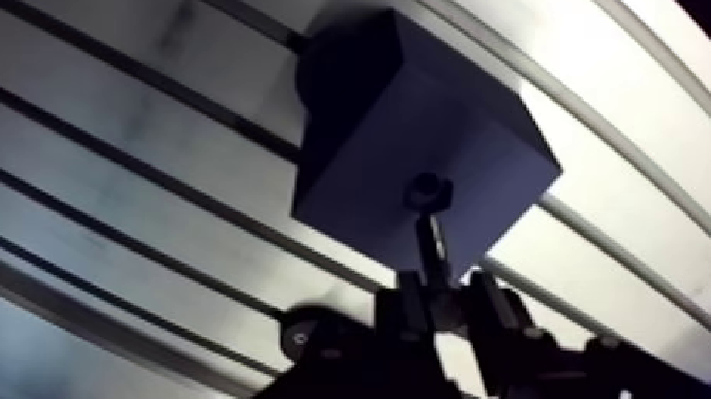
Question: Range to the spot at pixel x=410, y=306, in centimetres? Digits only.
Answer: 15.1

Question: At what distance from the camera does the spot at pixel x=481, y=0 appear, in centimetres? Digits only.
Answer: 24.7

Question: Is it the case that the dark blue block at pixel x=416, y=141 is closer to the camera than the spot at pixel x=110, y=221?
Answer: yep

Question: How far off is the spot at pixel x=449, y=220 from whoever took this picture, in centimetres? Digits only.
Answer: 22.5

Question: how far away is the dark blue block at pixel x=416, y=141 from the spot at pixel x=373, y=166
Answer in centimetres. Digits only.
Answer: 1.8

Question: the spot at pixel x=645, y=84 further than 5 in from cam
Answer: yep

